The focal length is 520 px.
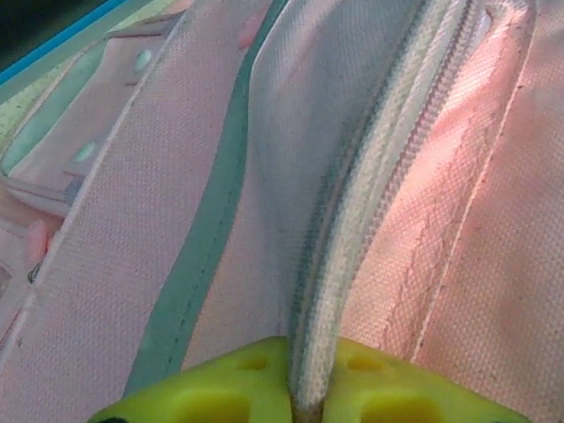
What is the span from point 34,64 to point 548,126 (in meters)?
0.439

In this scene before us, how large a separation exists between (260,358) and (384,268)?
28 mm

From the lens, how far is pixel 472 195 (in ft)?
0.341

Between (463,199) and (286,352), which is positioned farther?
(463,199)

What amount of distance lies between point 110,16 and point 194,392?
45.4cm

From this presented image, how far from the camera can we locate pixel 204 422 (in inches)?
2.89

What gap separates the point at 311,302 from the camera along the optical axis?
7.7 centimetres

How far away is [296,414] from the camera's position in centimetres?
6.9

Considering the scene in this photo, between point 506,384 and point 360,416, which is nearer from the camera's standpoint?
point 360,416

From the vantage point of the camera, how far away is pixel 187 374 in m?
0.077

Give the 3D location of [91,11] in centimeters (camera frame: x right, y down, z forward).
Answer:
(-17.1, -17.9, 45.6)

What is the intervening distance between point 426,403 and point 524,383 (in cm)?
2.8

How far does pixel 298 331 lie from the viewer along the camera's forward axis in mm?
77

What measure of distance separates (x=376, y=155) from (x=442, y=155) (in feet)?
0.091

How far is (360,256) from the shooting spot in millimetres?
81

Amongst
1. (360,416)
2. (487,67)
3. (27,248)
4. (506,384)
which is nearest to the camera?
(360,416)

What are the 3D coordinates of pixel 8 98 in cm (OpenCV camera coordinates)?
(-22.2, -9.2, 42.1)

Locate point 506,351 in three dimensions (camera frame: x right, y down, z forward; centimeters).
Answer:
(3.9, 2.4, 9.1)

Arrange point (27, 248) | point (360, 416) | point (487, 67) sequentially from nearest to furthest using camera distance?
point (360, 416) < point (487, 67) < point (27, 248)

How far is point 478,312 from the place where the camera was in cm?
9.5

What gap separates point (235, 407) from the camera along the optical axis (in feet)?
0.238
